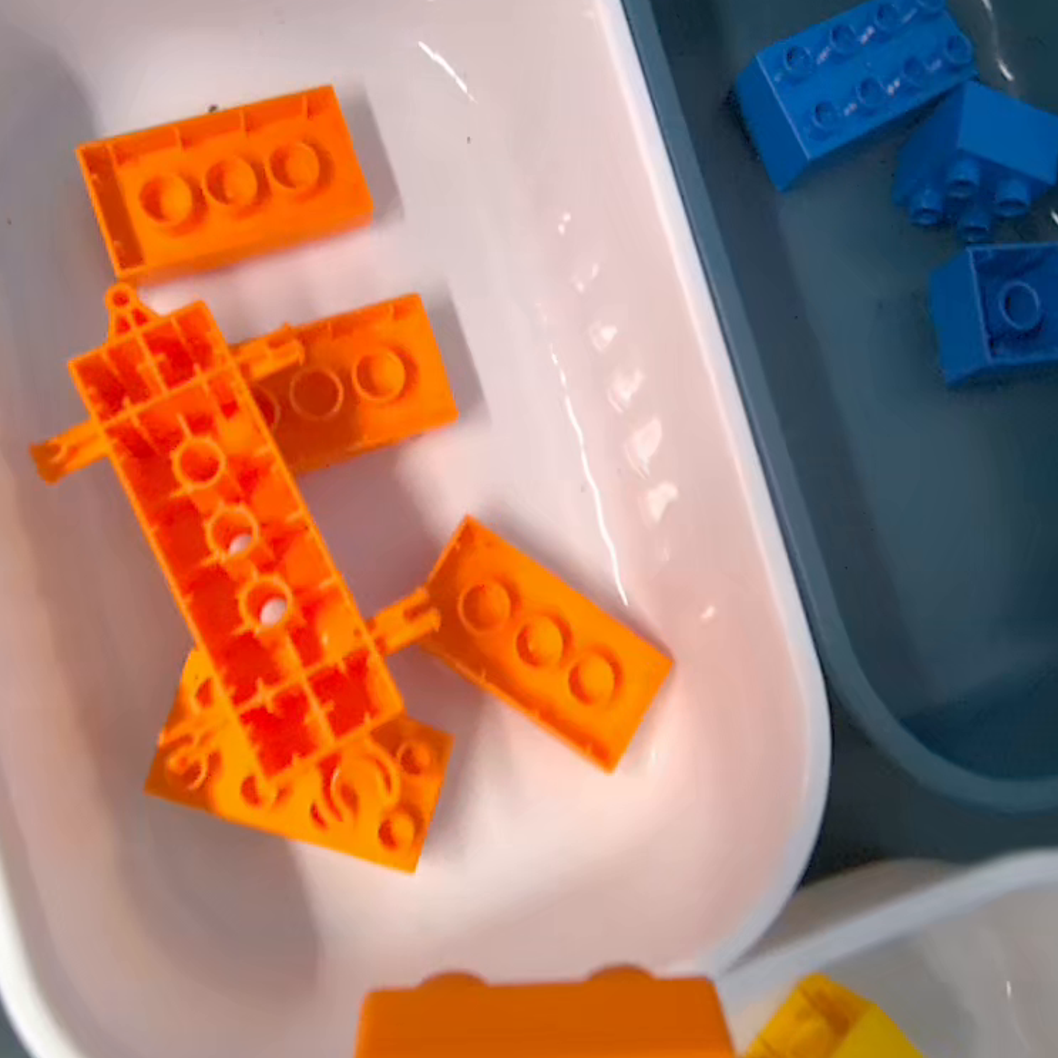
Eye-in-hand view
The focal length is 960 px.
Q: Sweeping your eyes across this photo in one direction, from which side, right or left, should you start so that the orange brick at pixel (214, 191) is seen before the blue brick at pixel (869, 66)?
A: left
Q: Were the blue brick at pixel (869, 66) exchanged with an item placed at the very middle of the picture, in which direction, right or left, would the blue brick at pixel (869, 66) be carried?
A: left
